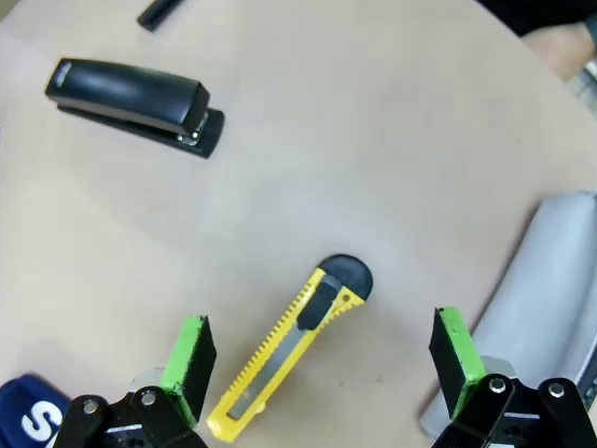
camera-to-spot at pixel column 558, row 363 distance	193 mm
far object the spot at pixel column 472, row 8 vs the spot at pixel column 123, row 385	The spot at pixel column 472, row 8
measured depth of the spot at pixel column 282, row 179	251 mm
depth at the spot at pixel column 36, row 261	226 mm
the spot at pixel column 232, row 401 depth (from camera)	226 mm
the spot at pixel column 266, row 163 z distance from camera	250 mm
range the spot at pixel column 472, row 8 to the spot at pixel column 123, row 385	404 mm
